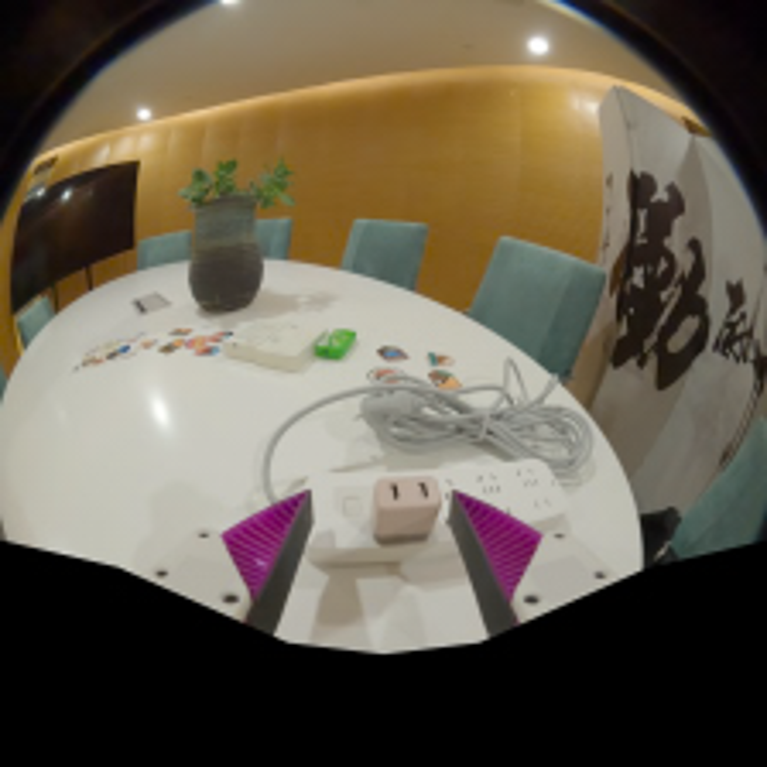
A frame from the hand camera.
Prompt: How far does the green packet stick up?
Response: about 2.3 centimeters

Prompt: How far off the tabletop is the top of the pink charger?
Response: about 7.8 centimeters

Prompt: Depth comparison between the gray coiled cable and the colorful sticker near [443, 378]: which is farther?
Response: the colorful sticker

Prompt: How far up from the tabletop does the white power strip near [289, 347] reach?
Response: about 2.9 centimeters

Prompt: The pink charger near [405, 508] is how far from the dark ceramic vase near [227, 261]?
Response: about 64.2 centimeters

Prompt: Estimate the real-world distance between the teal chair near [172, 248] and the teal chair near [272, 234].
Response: about 82.1 centimeters

